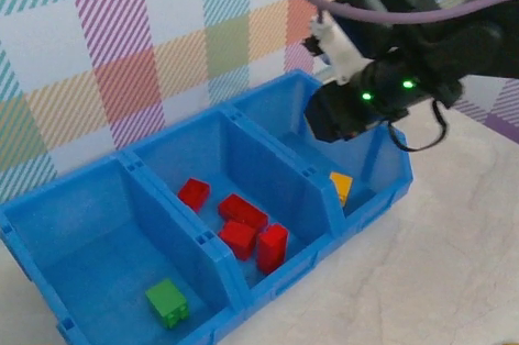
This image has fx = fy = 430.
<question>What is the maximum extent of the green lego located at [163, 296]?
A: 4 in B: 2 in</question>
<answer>B: 2 in</answer>
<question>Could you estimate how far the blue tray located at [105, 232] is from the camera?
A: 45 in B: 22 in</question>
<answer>B: 22 in</answer>
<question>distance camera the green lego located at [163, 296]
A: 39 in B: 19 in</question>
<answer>B: 19 in</answer>
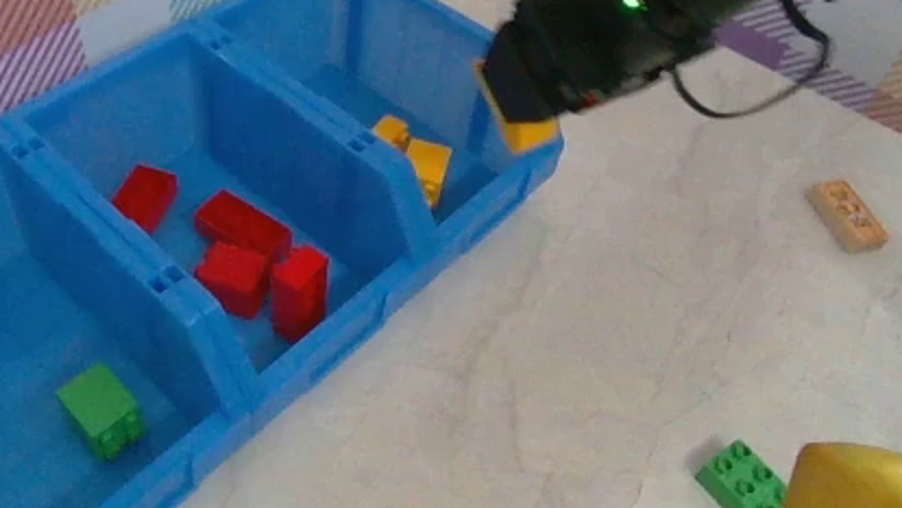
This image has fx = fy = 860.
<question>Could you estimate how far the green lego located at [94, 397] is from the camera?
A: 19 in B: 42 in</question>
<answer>A: 19 in</answer>
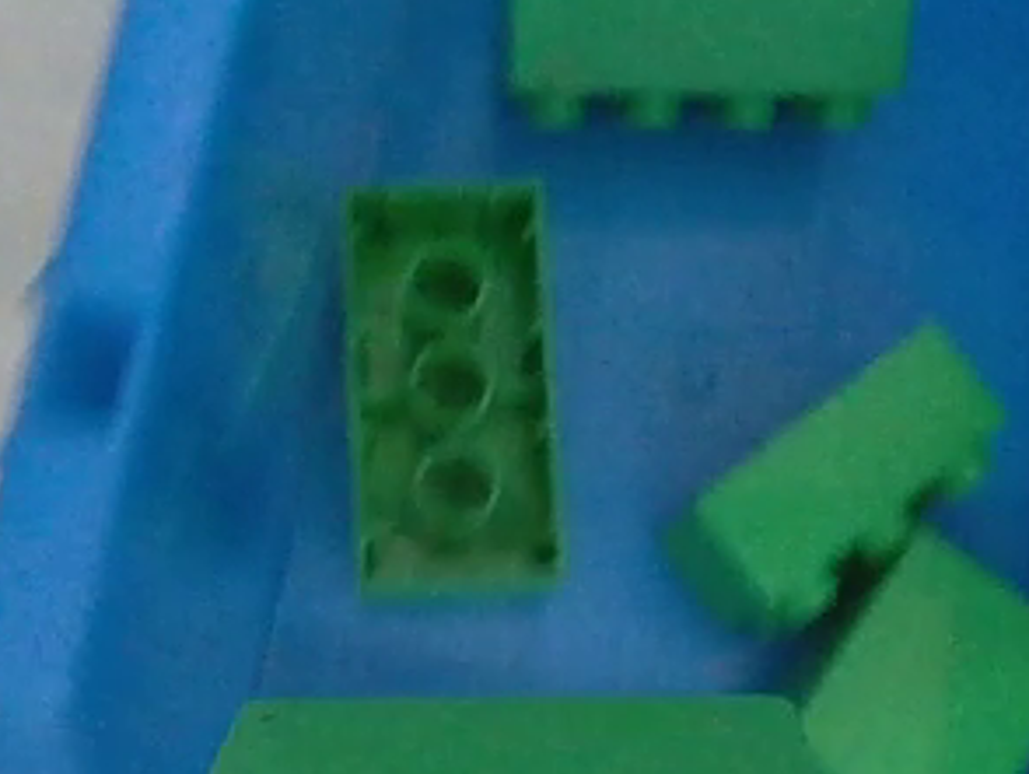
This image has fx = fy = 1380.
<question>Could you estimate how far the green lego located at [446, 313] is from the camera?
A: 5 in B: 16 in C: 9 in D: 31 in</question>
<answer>C: 9 in</answer>
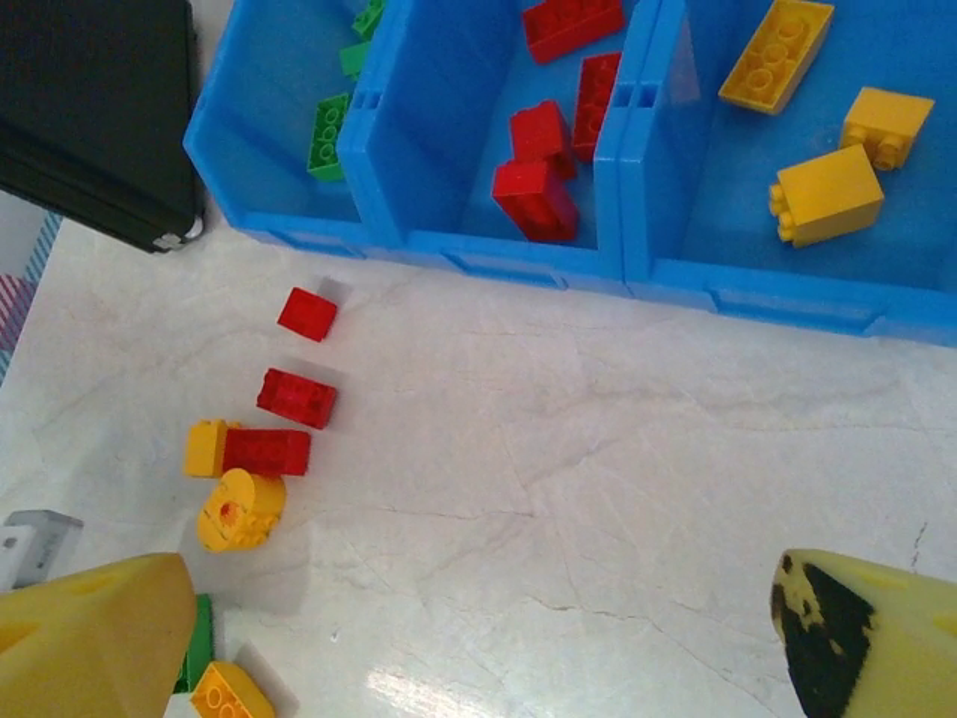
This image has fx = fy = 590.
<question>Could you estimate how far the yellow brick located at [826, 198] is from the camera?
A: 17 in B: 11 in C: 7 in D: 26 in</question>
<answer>B: 11 in</answer>
